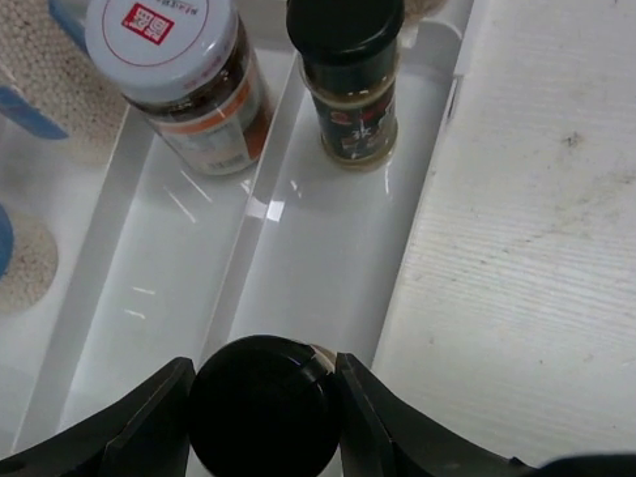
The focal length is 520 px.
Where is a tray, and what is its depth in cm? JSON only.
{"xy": [306, 231], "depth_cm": 27.6}
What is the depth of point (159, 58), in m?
0.196
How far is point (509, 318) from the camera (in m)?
0.252
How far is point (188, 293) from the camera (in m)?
0.284
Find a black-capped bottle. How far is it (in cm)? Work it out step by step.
Location: (260, 421)
Edges: (188, 416), (340, 416)
Size in the image = 340 - 188 = 152 px
Physical size: about 3.8 cm
Depth = focal length * physical size / size in the image = 520 * 3.8 / 152 = 13.0 cm
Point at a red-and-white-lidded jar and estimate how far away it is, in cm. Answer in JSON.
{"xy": [165, 35], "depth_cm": 19.7}
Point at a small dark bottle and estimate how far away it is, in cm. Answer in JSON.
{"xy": [348, 64], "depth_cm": 17.9}
